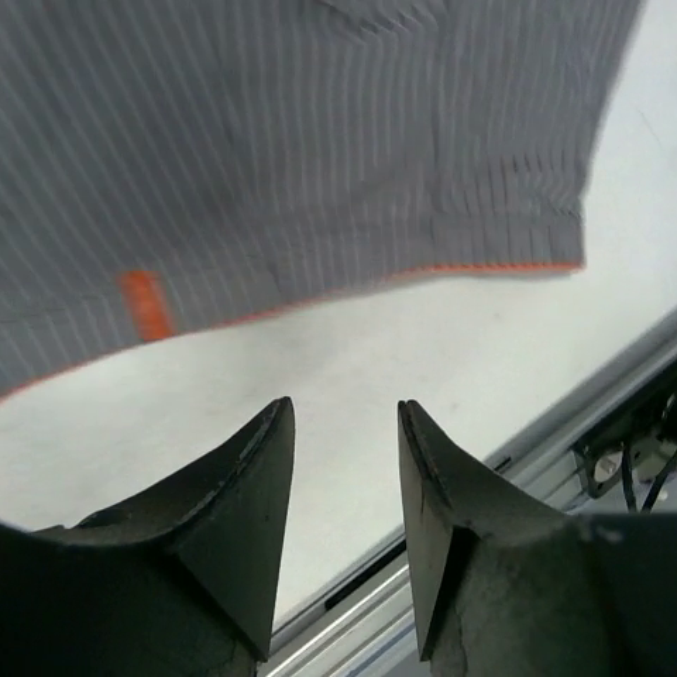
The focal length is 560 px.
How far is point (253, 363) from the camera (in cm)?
24.6
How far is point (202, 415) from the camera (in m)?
0.245
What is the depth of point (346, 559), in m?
0.332
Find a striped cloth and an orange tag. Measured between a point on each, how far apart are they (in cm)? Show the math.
Striped cloth: at (254, 155), depth ≈ 20.9 cm
Orange tag: at (141, 292), depth ≈ 21.0 cm
Offset in the image plane ≈ 6.7 cm
Depth offset = 21.0 − 20.9 = 0.1 cm
Distance = √(offset in the image plane² + depth offset²) = √(6.7² + 0.1²) = 6.7 cm
